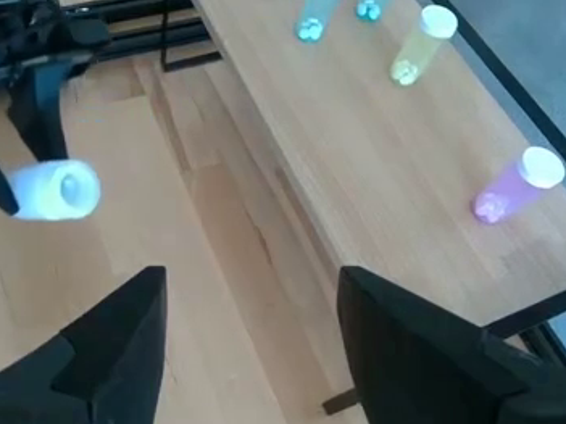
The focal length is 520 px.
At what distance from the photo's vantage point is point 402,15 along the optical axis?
1.573 ft

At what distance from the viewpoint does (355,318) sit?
0.321 ft

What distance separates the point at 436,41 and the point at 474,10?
2094 mm

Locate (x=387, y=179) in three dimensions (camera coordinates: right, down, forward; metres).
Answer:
(0.073, -0.023, 0.386)

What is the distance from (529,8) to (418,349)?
103.26 inches

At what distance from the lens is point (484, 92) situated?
0.450 meters

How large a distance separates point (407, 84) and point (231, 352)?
0.873 feet

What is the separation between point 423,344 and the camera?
7.6cm

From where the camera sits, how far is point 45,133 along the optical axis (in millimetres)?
295

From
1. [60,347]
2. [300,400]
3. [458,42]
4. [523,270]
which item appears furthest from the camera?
[458,42]

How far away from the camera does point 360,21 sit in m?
0.461

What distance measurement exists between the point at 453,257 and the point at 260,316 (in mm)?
178

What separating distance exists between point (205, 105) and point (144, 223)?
0.159m

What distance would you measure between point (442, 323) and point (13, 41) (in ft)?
0.941

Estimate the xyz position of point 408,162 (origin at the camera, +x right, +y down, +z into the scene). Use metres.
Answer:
(0.090, -0.037, 0.398)

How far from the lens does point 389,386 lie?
86 millimetres

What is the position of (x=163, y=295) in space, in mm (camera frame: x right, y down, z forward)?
(-22, 15, 93)

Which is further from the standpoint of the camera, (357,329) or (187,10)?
(187,10)

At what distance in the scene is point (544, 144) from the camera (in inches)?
77.57

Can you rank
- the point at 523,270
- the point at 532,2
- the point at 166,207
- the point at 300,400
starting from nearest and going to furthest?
the point at 523,270
the point at 300,400
the point at 166,207
the point at 532,2

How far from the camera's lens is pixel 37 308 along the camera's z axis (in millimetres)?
417

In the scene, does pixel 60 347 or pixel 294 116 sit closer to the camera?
pixel 60 347

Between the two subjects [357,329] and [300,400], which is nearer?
[357,329]
